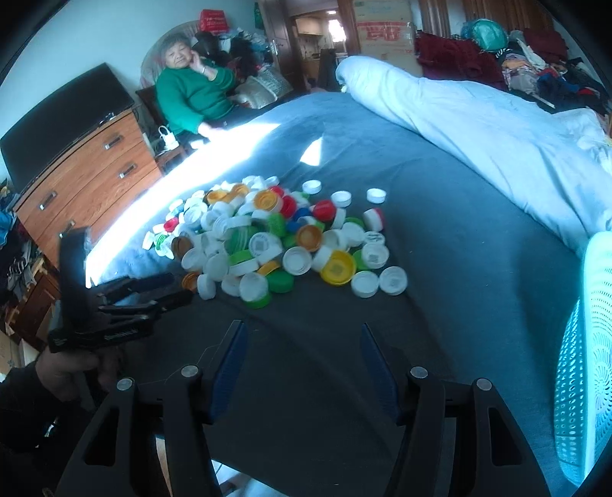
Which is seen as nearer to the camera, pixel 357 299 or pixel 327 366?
pixel 327 366

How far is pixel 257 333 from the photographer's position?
0.735 ft

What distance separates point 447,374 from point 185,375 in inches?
8.37

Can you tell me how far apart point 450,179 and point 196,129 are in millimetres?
1089

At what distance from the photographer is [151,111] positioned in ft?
3.52

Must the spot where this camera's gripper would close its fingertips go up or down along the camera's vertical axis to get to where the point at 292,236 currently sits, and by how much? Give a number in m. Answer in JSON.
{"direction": "up", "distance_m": 0.069}

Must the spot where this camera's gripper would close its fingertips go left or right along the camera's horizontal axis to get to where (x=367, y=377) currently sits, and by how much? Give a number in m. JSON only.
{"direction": "right", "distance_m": 0.058}

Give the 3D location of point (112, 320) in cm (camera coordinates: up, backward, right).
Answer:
(-5.3, -16.2, -17.5)

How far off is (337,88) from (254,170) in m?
3.78

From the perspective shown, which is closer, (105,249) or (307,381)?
(307,381)

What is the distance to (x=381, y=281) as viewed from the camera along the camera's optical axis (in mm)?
243

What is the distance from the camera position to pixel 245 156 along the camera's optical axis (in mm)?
561

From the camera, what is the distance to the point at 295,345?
209 mm

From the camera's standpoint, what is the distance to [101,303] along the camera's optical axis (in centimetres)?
19.3

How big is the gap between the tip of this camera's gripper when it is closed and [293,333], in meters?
0.09

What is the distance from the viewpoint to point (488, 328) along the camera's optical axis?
188 mm

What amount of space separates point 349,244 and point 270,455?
240 millimetres

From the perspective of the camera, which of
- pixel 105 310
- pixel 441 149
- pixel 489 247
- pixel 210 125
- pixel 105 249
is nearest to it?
pixel 105 310

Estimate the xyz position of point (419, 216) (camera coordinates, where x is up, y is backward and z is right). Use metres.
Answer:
(0.072, -0.316, 0.179)

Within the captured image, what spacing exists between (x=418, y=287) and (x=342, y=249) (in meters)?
0.10

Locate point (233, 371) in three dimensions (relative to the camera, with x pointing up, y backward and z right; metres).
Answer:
(-0.044, -0.088, -0.028)

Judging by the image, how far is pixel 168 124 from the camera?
103.2 centimetres

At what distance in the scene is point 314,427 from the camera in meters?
0.16

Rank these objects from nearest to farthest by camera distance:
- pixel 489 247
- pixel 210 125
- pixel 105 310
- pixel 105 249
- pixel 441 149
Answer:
pixel 105 310 < pixel 489 247 < pixel 105 249 < pixel 441 149 < pixel 210 125

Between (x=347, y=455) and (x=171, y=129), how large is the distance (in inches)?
58.60

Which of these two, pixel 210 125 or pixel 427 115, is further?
pixel 210 125

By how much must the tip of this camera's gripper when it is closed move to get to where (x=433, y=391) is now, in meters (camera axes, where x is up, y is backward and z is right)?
(-0.005, 0.070, 0.042)
